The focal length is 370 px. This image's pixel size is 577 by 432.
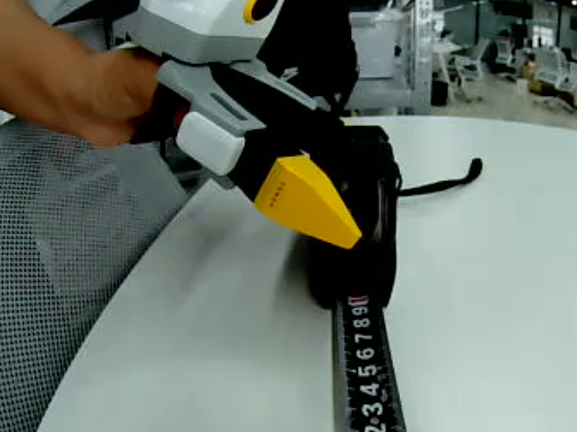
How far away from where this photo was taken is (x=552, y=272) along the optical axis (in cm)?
18.8

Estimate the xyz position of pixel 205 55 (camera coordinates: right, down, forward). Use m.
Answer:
(-0.048, -0.085, 0.179)

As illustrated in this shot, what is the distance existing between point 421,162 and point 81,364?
35.1 centimetres

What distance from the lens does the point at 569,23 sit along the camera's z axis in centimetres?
357.6

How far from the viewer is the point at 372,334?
0.158m

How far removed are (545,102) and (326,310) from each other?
4.570 m

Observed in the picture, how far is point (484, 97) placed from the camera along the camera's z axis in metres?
3.519

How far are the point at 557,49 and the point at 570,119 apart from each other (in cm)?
133.4

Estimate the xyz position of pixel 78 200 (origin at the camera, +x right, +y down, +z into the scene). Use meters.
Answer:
(-0.172, -0.019, 0.262)

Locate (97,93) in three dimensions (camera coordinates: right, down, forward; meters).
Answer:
(-0.113, -0.072, 0.181)

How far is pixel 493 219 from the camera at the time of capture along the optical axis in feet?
0.827

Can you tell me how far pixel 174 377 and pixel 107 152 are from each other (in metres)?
0.214

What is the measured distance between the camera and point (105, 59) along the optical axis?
6.98 inches

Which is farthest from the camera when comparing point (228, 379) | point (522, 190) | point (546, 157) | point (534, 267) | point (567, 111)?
point (567, 111)

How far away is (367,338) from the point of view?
157mm

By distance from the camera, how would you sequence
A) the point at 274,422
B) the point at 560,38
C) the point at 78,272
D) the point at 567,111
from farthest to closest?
the point at 560,38 > the point at 567,111 > the point at 78,272 > the point at 274,422

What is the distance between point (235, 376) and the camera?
0.167 metres

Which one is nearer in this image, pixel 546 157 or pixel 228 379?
pixel 228 379

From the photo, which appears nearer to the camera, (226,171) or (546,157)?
(226,171)

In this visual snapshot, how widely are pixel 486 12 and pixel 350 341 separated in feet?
18.689

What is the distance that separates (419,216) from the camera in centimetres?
26.8

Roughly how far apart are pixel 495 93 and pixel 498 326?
4.392m

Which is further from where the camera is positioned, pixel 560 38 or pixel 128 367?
pixel 560 38
